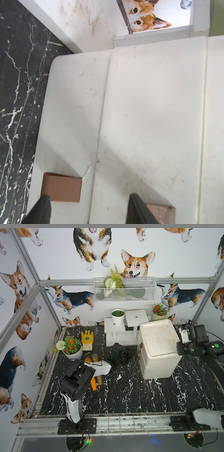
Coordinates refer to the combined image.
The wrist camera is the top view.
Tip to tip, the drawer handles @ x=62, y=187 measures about 3.4 centimetres.
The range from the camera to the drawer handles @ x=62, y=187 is 14.1 centimetres.
